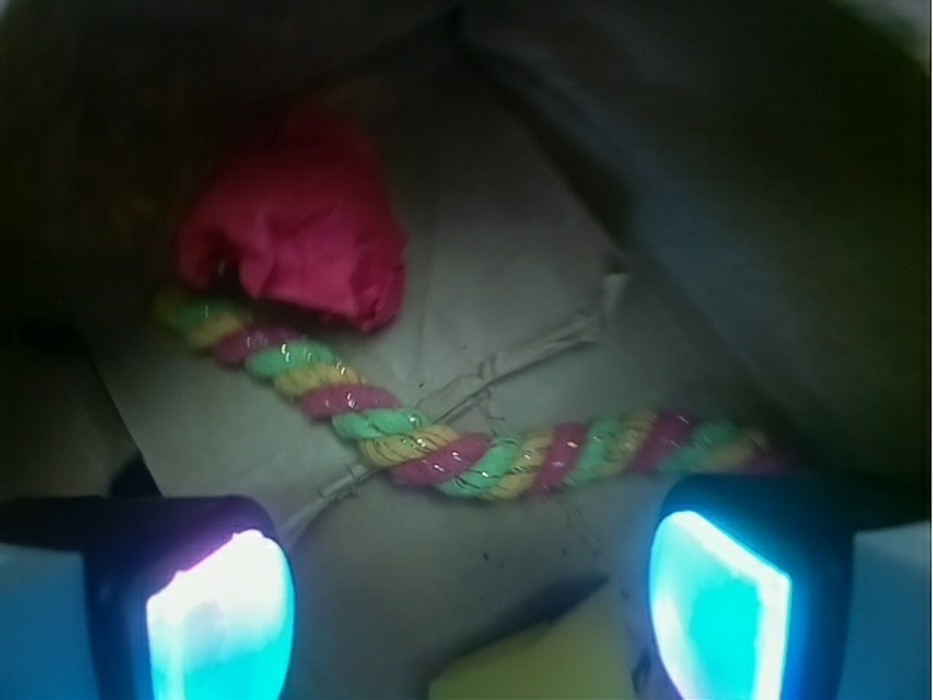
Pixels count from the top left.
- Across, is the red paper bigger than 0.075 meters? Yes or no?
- No.
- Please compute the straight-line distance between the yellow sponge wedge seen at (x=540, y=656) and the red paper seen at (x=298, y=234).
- 0.123 meters.
